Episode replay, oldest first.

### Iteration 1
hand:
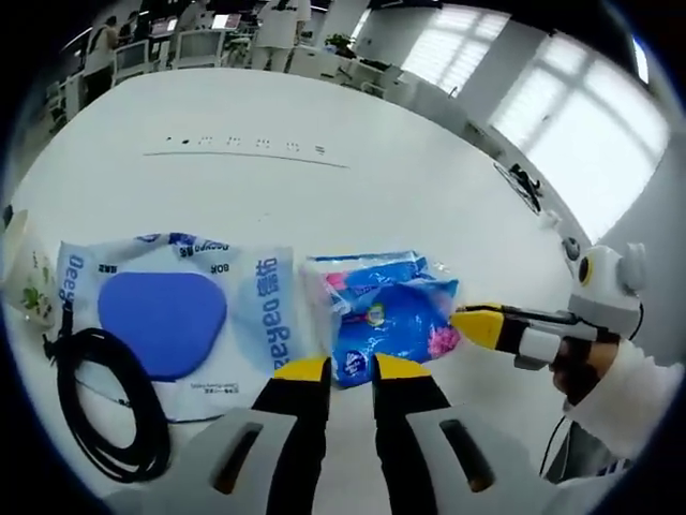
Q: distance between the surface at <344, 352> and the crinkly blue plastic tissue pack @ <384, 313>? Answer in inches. roughly 1.8 inches
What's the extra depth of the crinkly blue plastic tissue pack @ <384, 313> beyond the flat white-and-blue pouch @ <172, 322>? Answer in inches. roughly 2.8 inches
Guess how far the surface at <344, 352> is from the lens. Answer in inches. roughly 6.0 inches

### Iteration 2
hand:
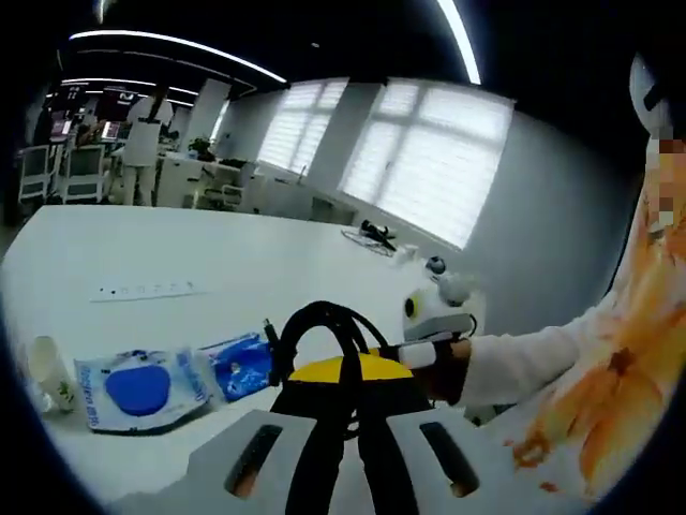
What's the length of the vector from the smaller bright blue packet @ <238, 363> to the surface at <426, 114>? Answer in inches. roughly 110.6 inches

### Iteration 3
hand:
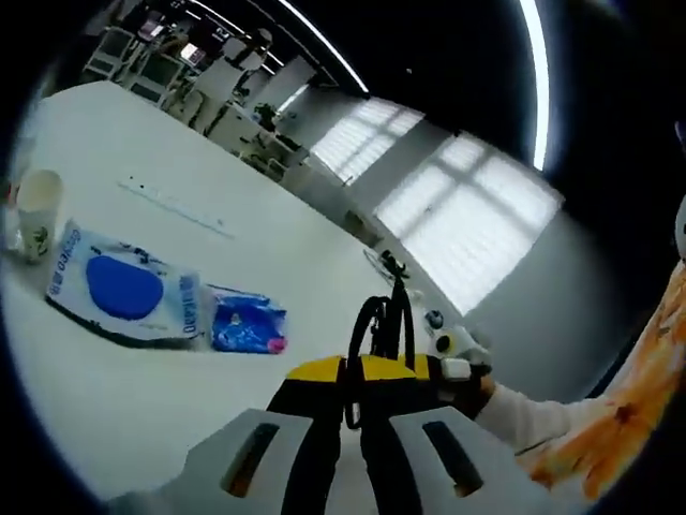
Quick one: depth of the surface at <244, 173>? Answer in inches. roughly 30.9 inches

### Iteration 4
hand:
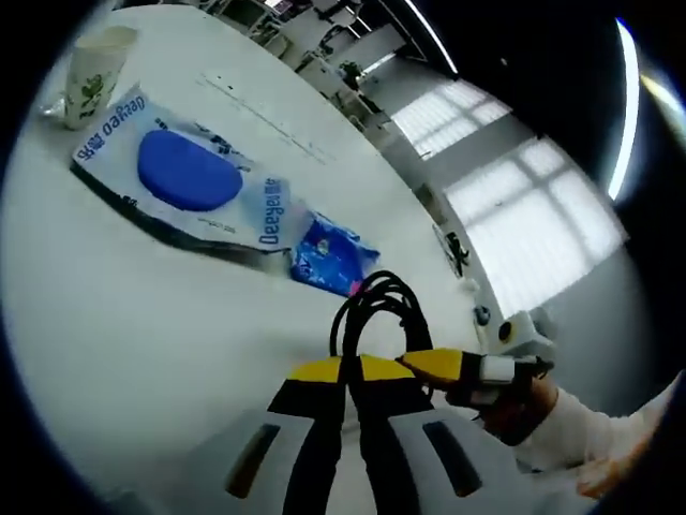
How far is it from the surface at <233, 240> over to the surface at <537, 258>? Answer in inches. roughly 97.5 inches
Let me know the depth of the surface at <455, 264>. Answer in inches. roughly 54.3 inches
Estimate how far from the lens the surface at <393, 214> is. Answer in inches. roughly 25.1 inches
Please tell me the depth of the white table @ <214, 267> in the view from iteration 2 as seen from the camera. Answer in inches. roughly 20.8 inches
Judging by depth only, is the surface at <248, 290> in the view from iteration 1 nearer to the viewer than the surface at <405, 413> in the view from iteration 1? no
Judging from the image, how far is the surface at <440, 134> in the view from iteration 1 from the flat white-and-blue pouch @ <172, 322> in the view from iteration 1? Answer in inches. roughly 36.7 inches
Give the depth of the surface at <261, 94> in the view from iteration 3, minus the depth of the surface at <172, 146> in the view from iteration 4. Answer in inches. 157.5 inches
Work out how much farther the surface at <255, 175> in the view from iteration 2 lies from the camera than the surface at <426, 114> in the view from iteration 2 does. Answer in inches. roughly 25.1 inches
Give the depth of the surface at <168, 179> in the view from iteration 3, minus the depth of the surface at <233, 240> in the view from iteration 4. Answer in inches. 8.0 inches
